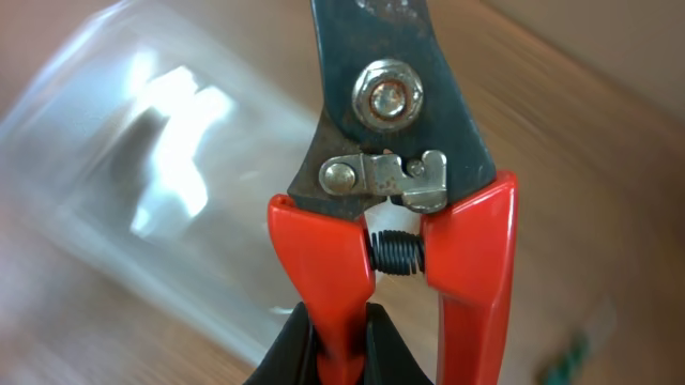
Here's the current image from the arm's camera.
**Which is the more distant of pixel [338, 90] and pixel [230, 215]?**
Pixel [230, 215].

**Estimate how far from the lens pixel [28, 39] is.**
~38.7 cm.

**Estimate how far from the lens pixel [491, 21] is.**
~42.7 cm.

